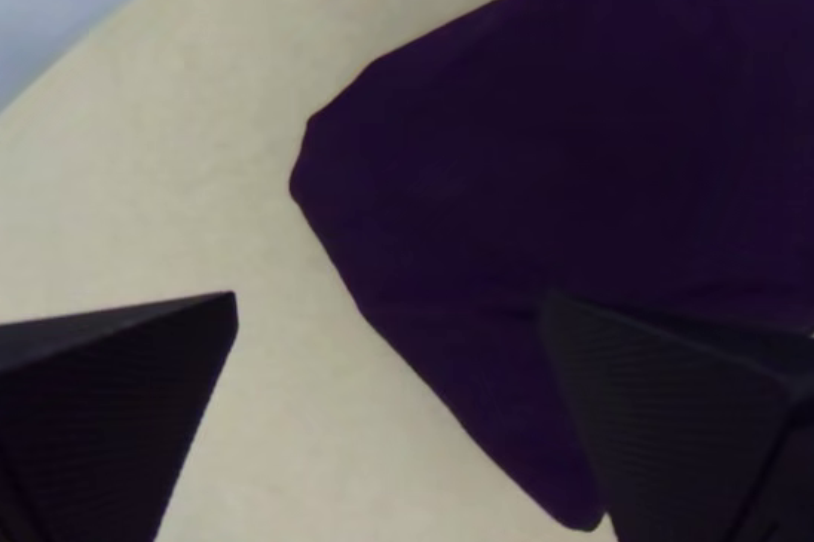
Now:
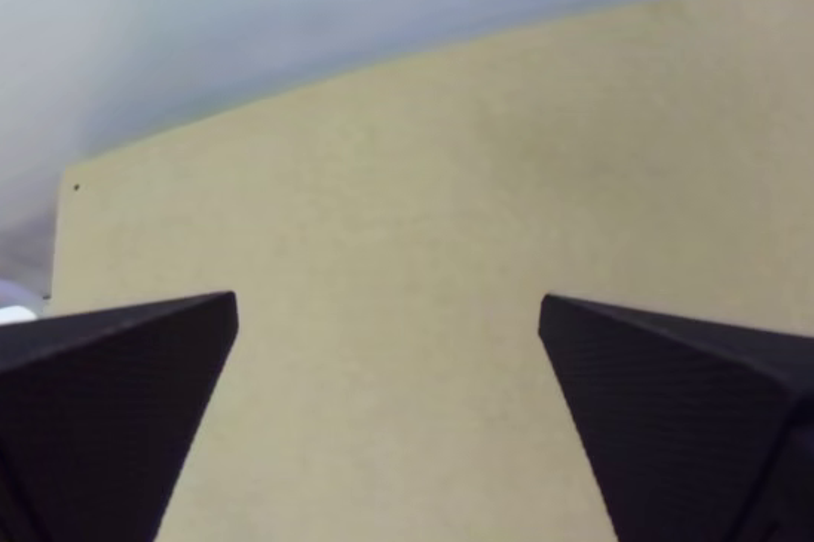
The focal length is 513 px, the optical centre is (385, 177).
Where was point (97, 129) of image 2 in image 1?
out of view
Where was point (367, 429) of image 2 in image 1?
[267, 451]
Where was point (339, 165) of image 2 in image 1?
[157, 109]
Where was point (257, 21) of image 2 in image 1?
out of view
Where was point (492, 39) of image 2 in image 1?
out of view
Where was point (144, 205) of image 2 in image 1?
out of view
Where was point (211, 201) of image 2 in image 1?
[40, 197]
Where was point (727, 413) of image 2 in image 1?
on the gripper
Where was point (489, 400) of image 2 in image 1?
[407, 393]
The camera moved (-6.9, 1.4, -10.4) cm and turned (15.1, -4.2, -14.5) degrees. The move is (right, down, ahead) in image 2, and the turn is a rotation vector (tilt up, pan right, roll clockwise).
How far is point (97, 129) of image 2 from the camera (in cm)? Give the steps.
In image 1: out of view, so can't triangulate
Depth ≈ 50.2 cm
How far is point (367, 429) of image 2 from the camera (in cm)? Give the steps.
In image 1: (267, 451)
Lens distortion: too large to triangulate
Depth ≈ 28.6 cm
